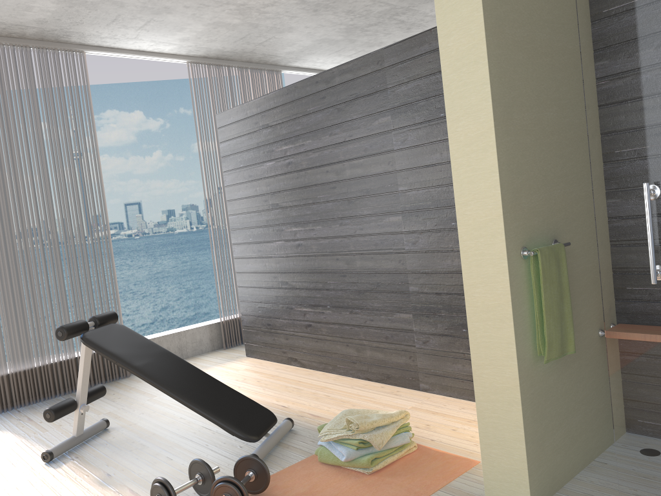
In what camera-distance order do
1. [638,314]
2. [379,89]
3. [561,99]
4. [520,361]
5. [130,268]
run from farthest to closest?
[130,268] → [379,89] → [561,99] → [520,361] → [638,314]

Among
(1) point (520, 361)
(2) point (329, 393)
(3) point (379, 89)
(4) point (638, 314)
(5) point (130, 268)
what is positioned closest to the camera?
(4) point (638, 314)

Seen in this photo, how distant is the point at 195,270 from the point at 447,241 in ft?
103

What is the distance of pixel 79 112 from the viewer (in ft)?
15.3

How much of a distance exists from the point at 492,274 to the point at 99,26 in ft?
11.9

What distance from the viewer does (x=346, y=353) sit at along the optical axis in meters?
4.09

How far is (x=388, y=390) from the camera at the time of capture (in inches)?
146

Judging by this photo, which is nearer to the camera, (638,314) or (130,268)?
(638,314)

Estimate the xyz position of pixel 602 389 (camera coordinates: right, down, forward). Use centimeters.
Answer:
(121, 63, 254)

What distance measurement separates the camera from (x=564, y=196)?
235 cm

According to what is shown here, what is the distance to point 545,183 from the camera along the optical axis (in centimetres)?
225

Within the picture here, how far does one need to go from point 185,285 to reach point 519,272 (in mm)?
32650

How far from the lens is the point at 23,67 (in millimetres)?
4385

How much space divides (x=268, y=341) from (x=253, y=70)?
2.78 metres

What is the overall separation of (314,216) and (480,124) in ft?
7.27

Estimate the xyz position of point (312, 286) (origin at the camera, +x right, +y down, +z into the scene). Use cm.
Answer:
(-13, 29, 428)

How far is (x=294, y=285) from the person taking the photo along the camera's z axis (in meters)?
4.45

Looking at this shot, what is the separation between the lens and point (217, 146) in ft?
18.1

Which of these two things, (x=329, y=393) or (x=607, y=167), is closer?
(x=607, y=167)

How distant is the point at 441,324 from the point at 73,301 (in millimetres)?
2954

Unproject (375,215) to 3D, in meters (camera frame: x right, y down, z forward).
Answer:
(0.29, -0.21, 3.72)

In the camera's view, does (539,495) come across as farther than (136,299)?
No

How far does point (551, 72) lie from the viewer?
2315mm
